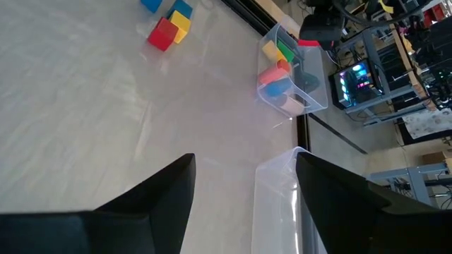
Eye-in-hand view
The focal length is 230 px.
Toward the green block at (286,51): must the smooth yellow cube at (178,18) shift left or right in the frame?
right
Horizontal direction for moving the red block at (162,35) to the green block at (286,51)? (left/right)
right
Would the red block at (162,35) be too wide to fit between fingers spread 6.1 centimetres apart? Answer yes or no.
no
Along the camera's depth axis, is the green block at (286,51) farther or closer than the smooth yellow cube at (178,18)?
farther
